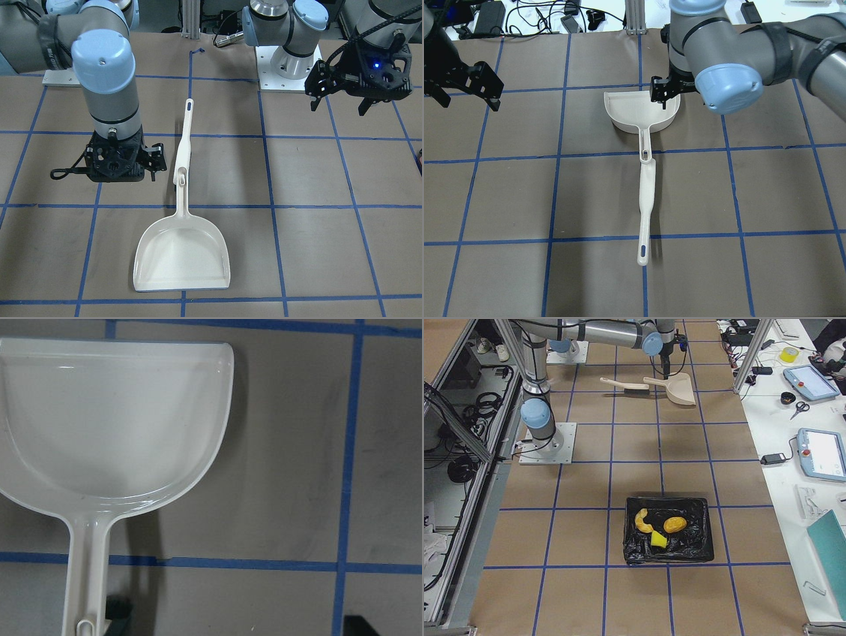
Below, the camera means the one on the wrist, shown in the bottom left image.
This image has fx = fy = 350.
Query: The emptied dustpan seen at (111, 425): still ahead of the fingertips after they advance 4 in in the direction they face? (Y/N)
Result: Y.
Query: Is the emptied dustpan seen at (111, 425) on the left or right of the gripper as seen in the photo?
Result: Left.
